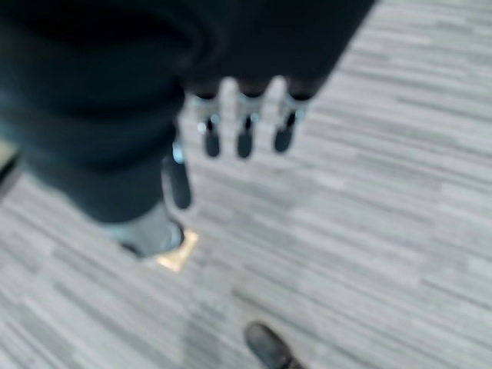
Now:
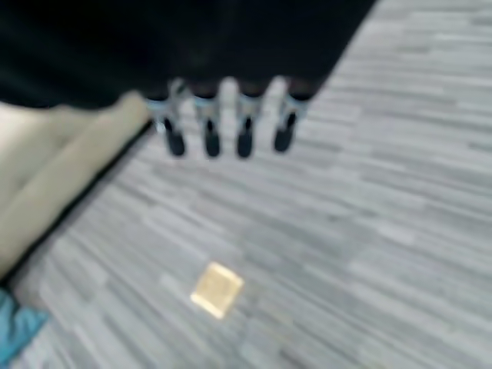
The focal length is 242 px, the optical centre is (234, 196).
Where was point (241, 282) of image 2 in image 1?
[195, 237]
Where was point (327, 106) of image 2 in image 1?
hidden
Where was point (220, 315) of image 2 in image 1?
[176, 268]
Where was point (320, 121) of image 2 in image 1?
hidden
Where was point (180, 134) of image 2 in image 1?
moved
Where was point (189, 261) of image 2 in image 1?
hidden
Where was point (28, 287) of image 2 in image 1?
out of view
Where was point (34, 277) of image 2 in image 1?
out of view
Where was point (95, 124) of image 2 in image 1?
hidden
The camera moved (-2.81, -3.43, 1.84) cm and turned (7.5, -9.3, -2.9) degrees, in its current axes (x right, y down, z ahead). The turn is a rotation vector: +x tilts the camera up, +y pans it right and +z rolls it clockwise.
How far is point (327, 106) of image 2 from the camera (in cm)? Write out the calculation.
Same point in image 1: hidden, so can't triangulate
Estimated depth ≈ 98.7 cm
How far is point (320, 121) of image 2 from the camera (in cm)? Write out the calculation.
Same point in image 1: hidden, so can't triangulate
Estimated depth ≈ 95.1 cm
